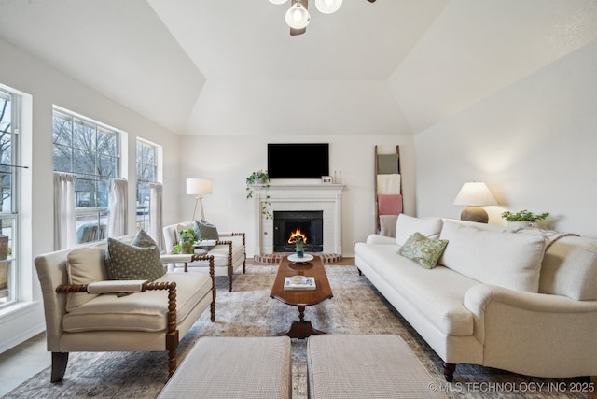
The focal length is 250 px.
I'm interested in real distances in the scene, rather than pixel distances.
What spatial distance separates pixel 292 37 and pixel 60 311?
11.4 ft

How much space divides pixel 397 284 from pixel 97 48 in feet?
12.4

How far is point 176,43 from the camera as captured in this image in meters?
3.13

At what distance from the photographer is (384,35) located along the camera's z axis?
10.0 ft

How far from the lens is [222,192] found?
5.04 metres

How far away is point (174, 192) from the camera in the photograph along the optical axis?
485 centimetres

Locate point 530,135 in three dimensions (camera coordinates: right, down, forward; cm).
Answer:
(245, -68, 260)

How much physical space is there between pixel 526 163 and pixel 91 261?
13.6ft

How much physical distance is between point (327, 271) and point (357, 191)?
6.09 ft

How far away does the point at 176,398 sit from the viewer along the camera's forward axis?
94 cm

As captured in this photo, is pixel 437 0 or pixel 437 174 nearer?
pixel 437 0

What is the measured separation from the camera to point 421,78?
3631 millimetres

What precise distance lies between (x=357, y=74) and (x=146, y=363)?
4.38 m

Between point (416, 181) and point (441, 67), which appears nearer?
point (441, 67)

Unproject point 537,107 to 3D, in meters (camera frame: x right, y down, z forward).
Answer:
(2.45, -0.94, 2.51)

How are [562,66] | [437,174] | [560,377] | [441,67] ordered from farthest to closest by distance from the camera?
[437,174] → [441,67] → [562,66] → [560,377]

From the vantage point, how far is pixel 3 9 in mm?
1824

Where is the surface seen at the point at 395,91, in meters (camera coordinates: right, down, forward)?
(1.67, -1.87, 4.25)

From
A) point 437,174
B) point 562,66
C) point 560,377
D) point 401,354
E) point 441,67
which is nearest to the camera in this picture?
point 401,354

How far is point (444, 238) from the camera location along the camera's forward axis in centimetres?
269

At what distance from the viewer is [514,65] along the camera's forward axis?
8.58ft

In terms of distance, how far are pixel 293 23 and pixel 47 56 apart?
231 centimetres

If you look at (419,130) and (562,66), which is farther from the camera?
(419,130)
